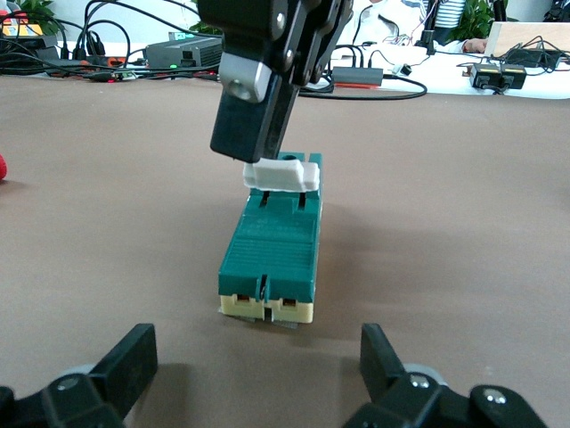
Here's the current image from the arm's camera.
In the comparison between the spot at pixel <83, 359> and the spot at pixel <374, 374>, the closer to the camera is the spot at pixel <374, 374>.
The distance between the lens and the spot at pixel <456, 307> is 18 centimeters.
From where the picture was taken, the spot at pixel <85, 278> is about 19 centimeters away.
